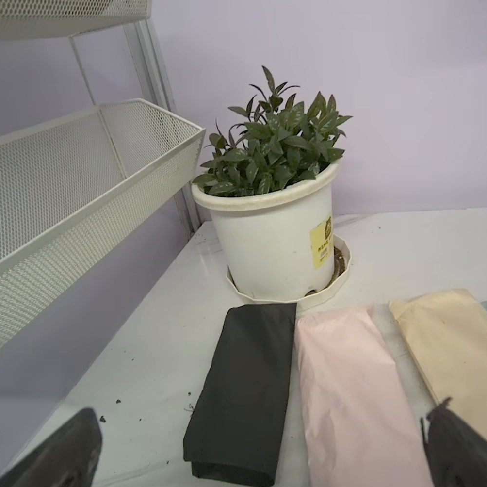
farther from viewpoint the table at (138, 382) vs the black sleeve: The table.
distance from camera to the plant pot: 331 millimeters.
the black sleeve width: 75 millimeters.
distance between the plant pot at (274, 246) and the table: 191 millimeters.
